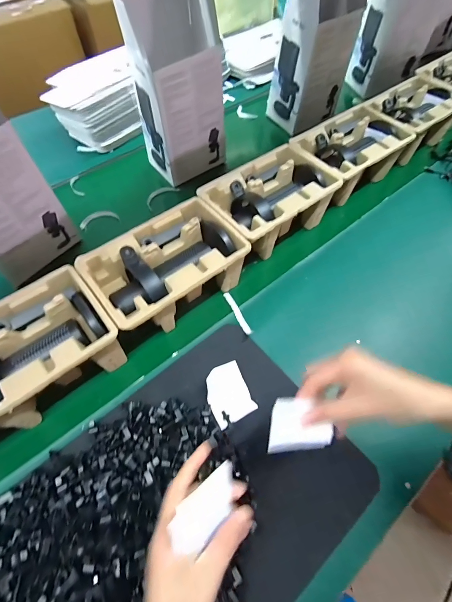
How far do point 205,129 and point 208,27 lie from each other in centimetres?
16.2

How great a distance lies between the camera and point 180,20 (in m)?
0.56

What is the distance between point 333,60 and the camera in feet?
2.32

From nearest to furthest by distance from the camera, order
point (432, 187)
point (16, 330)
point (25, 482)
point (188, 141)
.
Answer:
1. point (25, 482)
2. point (16, 330)
3. point (188, 141)
4. point (432, 187)

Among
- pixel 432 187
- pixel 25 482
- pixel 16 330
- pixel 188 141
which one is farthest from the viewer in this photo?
pixel 432 187

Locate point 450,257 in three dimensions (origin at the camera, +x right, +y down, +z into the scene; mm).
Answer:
(516, -100, 696)

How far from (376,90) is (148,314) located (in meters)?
0.98

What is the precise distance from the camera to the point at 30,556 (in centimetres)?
32.2

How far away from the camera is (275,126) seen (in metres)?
0.83

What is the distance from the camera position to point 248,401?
0.43m

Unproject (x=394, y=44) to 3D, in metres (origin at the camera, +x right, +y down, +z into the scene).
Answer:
(0.451, -0.689, 0.814)

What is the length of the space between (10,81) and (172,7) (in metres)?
1.17

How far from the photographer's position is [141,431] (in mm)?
387

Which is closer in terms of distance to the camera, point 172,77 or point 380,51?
point 172,77

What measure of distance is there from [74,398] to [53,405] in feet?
0.10

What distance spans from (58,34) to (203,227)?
1.41 meters

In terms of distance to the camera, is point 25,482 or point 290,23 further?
point 290,23

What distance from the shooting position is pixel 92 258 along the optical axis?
44.5cm

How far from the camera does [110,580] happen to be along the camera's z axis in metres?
0.30

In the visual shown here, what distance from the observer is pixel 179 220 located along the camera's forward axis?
511 mm

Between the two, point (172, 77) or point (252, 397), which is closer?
point (252, 397)

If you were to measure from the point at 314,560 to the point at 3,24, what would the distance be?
6.076 ft

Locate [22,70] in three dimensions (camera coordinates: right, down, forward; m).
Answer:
(-0.865, -0.980, 1.287)
